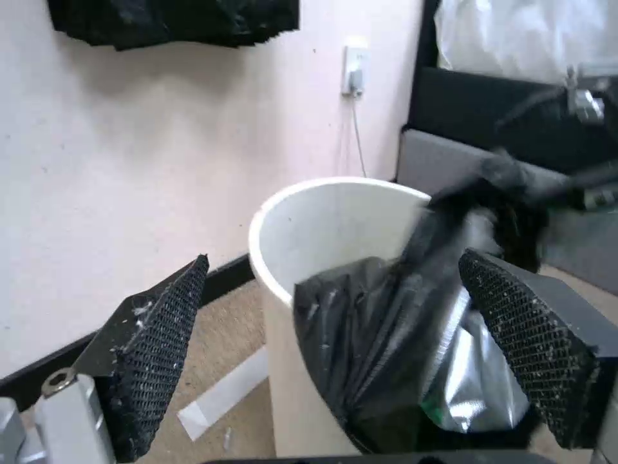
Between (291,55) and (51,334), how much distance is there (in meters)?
0.562

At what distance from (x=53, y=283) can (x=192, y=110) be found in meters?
0.293

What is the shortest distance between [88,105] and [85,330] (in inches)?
10.81

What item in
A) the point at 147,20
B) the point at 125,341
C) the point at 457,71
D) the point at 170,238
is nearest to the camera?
the point at 125,341

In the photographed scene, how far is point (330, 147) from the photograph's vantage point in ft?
2.689

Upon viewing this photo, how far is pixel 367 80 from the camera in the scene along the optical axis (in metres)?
0.849

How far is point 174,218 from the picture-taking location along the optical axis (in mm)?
576

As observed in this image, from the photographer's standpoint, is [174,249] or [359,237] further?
[174,249]

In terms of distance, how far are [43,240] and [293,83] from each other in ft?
1.605

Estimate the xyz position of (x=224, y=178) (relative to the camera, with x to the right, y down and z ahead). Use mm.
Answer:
(-166, -87, 629)

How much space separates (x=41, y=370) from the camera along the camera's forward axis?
479mm

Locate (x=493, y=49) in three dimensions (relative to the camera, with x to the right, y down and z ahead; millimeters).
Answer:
(396, -299, 664)

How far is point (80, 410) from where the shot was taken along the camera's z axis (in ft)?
0.223

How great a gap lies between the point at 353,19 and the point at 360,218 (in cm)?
45.4

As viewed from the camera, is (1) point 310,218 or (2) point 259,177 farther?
(2) point 259,177

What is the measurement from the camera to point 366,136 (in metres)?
0.926

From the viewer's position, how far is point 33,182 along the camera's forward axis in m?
0.418

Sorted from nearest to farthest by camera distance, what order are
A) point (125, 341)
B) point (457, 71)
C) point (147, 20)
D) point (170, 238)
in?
point (125, 341), point (147, 20), point (170, 238), point (457, 71)

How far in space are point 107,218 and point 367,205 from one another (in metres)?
0.407

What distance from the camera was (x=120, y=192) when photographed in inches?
19.62

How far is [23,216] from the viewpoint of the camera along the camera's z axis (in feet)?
1.382

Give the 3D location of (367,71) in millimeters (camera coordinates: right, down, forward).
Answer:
(158, -330, 835)

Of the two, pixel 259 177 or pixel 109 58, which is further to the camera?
pixel 259 177
